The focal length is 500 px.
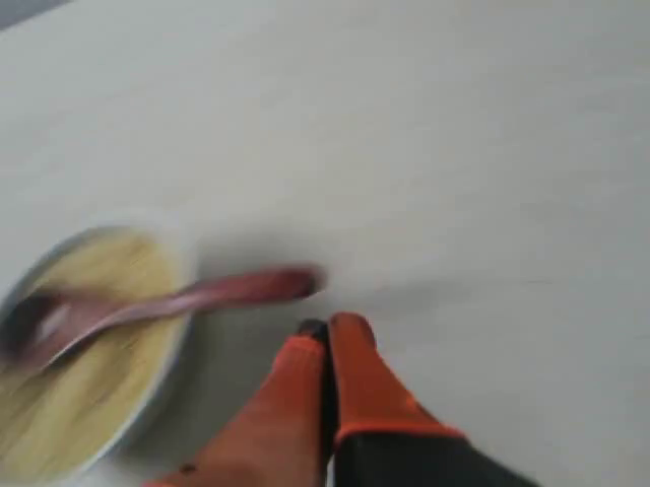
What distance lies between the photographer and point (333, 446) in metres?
0.107

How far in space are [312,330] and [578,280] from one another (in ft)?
0.599

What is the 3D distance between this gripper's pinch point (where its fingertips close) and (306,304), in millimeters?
163

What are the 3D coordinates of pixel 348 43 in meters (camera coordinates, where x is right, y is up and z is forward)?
(0.019, 0.134, 0.374)

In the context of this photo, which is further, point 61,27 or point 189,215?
point 61,27

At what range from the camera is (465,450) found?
0.225ft

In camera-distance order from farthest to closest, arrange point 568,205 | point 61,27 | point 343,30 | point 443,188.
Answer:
point 61,27 > point 343,30 > point 443,188 > point 568,205

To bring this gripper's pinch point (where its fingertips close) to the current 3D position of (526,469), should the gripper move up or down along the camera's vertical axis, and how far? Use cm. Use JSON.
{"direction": "down", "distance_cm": 7.1}

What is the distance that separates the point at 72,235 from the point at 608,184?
292 millimetres

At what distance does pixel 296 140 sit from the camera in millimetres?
344

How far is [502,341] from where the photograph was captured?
24.1cm

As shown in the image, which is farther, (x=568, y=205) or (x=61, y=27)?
(x=61, y=27)

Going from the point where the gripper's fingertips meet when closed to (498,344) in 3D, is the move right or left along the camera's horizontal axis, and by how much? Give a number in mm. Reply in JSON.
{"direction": "right", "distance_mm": 82}

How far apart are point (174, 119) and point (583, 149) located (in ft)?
0.951

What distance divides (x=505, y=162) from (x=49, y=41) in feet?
1.566

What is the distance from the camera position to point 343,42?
0.375 metres

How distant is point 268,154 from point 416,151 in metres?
0.103

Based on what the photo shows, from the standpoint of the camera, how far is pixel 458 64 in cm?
33.0

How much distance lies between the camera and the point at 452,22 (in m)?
0.349

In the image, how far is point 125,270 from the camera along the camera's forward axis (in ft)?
0.893

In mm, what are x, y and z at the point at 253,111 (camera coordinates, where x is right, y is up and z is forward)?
(-52, 83, 372)

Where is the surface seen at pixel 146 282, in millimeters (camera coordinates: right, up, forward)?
(-93, -31, 266)

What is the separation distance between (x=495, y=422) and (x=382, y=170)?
0.153 metres

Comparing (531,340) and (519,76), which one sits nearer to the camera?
(531,340)

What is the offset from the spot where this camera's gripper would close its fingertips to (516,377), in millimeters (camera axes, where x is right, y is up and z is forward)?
(87, -37, 111)

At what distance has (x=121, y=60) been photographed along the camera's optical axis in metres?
0.461

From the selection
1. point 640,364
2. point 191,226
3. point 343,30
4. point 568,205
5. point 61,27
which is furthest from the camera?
point 61,27
